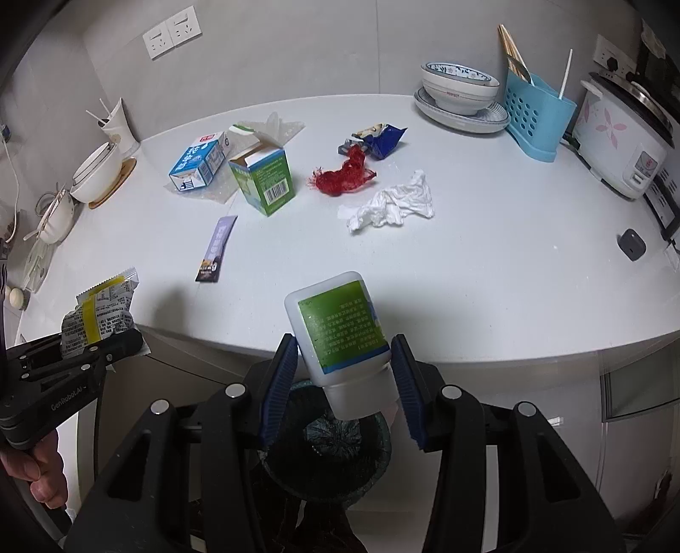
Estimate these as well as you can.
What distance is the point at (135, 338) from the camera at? Approximately 0.144 meters.
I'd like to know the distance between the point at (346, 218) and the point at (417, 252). Approximately 0.089 meters.
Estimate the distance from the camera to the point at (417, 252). Approximately 0.263 meters.
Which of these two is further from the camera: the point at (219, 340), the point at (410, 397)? The point at (219, 340).
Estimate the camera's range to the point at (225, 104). Approximately 0.497 meters.
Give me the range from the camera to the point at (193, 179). Approximately 0.331 meters.
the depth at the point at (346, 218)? Approximately 0.293 meters.
